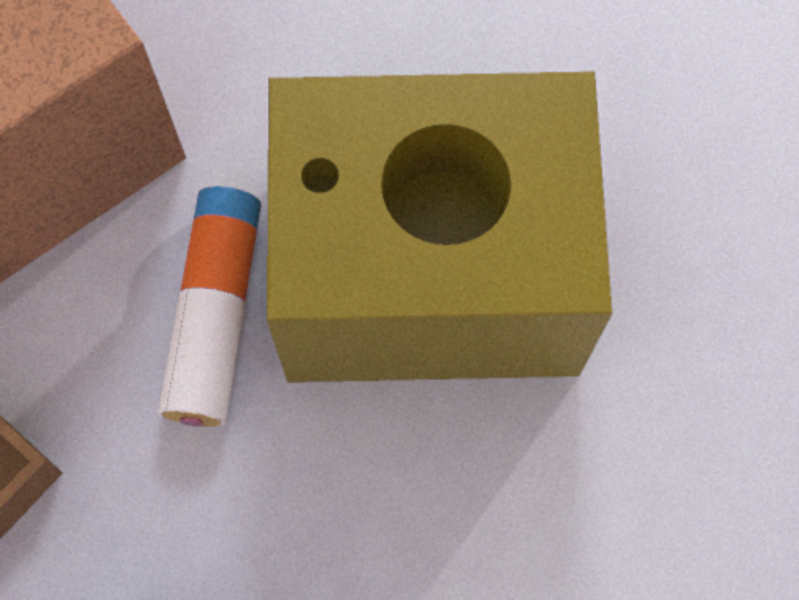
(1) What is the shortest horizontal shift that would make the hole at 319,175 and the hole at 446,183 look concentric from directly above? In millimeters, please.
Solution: 31
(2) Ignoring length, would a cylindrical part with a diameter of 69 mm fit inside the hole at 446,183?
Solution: no
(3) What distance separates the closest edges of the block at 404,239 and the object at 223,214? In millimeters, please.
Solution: 7
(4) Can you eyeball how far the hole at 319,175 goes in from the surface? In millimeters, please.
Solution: 12
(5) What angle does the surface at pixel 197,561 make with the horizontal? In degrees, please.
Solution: 0
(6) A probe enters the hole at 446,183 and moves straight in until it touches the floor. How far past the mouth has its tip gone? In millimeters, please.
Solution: 31
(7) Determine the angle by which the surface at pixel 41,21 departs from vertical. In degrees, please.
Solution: 90
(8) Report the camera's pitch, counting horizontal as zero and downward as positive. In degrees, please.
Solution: 73
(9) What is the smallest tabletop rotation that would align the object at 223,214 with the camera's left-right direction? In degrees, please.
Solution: 83
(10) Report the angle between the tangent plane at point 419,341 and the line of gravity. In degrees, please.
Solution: 0
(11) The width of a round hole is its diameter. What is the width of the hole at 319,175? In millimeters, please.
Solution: 9
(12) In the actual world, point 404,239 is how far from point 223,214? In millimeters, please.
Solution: 70
